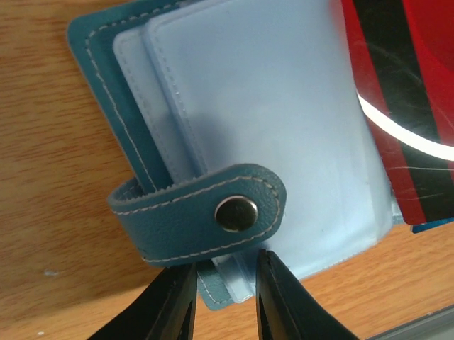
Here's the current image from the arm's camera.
Q1. How long does the snap strap measure from end to end in cm? Round it. Use a full sentence.
A1. The estimate for the length of the snap strap is 4 cm.

Q2. Camera-to-snap strap range in cm? Round it. Use a full sentence.
A2. The camera depth at the snap strap is 6 cm.

